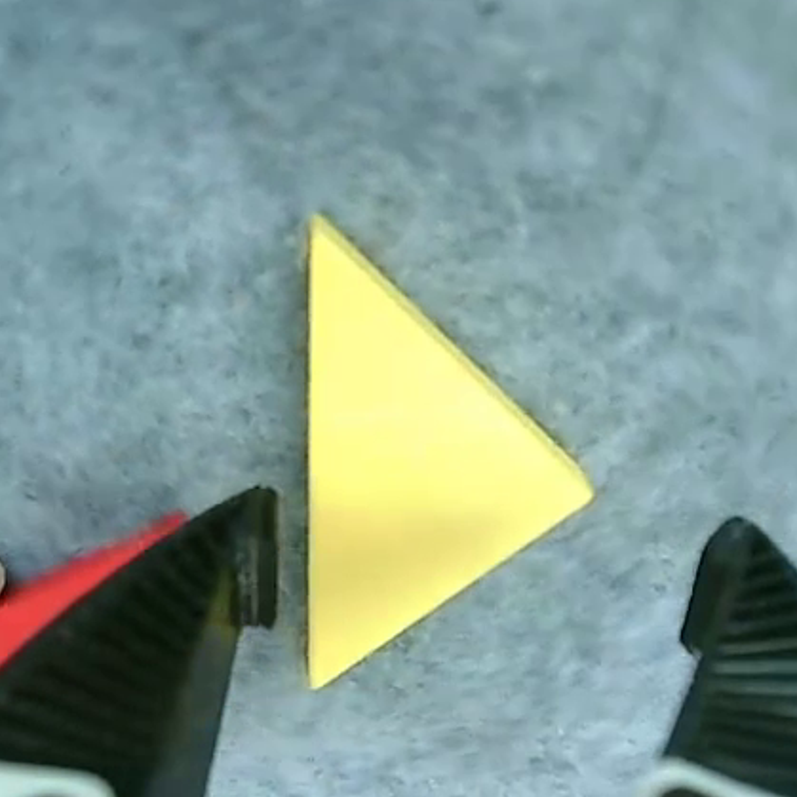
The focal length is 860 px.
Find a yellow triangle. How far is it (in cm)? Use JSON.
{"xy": [436, 476], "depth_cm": 14.6}
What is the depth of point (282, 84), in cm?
12.1
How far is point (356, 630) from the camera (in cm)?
16.5
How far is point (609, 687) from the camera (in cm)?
18.4
